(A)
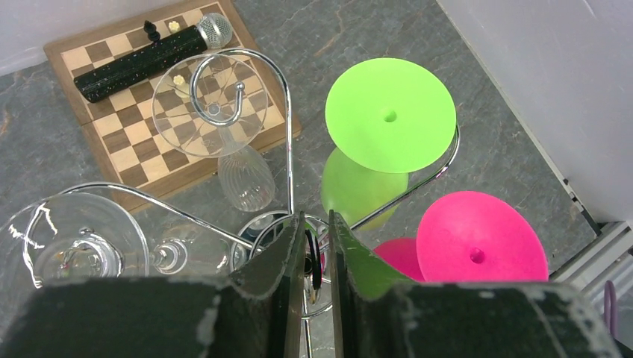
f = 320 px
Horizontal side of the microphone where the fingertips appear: right
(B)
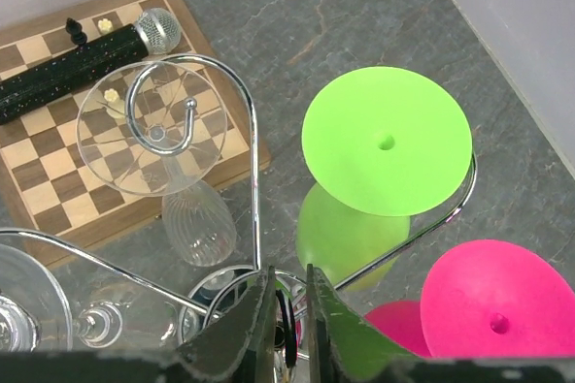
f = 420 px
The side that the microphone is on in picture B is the left.
